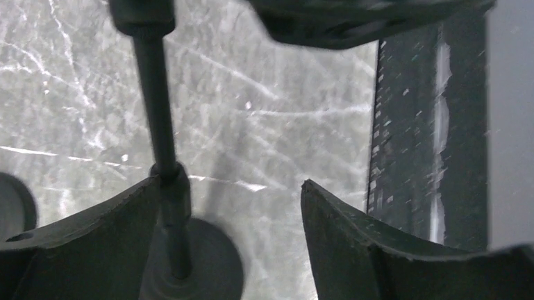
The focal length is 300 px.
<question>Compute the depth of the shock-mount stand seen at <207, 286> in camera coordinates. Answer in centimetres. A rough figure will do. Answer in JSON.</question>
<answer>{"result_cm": 28}</answer>
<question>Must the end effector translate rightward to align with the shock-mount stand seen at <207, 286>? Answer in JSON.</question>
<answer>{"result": false}</answer>
